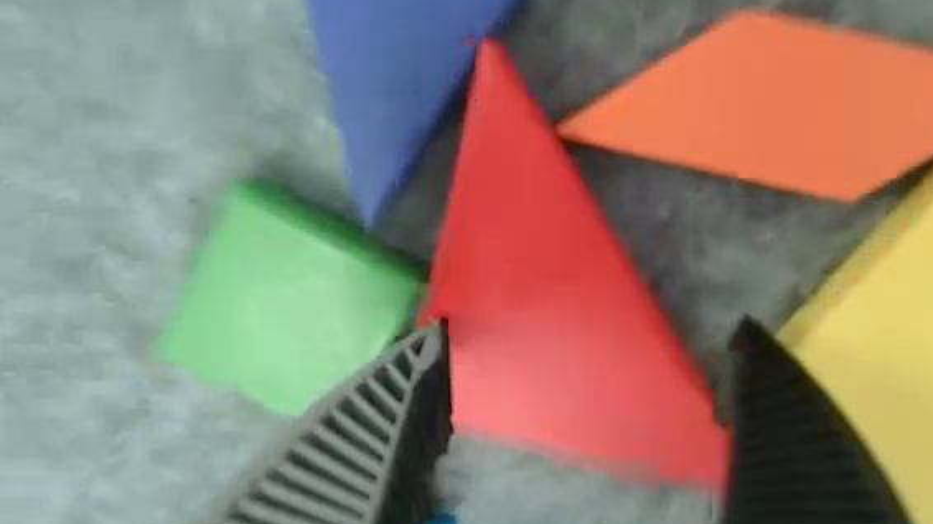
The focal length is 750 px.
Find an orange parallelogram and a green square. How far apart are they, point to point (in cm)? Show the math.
Orange parallelogram: pixel (800, 101), depth ≈ 10.8 cm
Green square: pixel (282, 297), depth ≈ 12.0 cm
Gap across the image ≈ 8.3 cm
Depth gap = 12.0 - 10.8 = 1.2 cm
Straight-line distance = √(gap across the image² + depth gap²) = √(8.3² + 1.2²) = 8.4 cm
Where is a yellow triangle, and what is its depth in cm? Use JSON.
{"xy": [932, 358], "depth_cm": 12.6}
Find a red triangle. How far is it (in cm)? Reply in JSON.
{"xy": [553, 315], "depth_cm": 11.8}
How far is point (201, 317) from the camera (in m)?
0.12
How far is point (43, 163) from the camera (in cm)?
12.9
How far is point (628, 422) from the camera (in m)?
0.12
